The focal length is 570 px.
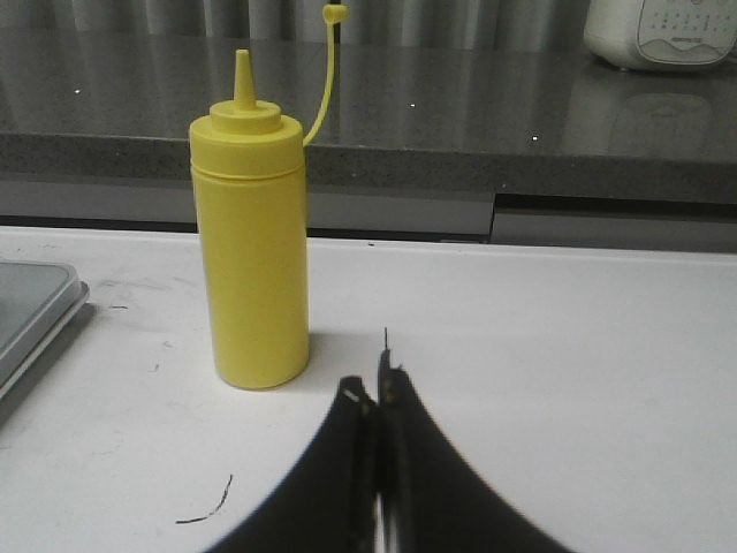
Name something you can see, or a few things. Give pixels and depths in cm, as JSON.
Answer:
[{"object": "seasoning bottle", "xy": [250, 230], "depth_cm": 30.9}, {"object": "white appliance", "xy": [663, 33], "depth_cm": 82.5}]

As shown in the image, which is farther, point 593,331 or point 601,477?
point 593,331

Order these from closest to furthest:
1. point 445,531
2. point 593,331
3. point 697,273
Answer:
point 445,531 < point 593,331 < point 697,273

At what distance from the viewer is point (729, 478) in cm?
31.9

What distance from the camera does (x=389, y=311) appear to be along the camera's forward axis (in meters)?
0.457

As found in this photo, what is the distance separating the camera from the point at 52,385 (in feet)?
1.196

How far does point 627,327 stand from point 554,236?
0.461ft

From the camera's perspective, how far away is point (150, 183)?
0.544 meters

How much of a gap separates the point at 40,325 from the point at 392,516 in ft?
1.172

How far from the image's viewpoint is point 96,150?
0.515 metres

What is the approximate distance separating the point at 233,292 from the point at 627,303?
1.089 feet

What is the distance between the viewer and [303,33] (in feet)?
3.529

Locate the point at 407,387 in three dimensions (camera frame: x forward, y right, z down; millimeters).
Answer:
(104, 8, 23)

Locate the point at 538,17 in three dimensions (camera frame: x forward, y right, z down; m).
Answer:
(1.079, 0.327, -0.462)

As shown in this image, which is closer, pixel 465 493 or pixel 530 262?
pixel 465 493

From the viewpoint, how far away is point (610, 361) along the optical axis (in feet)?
1.342

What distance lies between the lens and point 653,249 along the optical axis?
1.858ft

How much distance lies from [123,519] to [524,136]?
0.467 metres
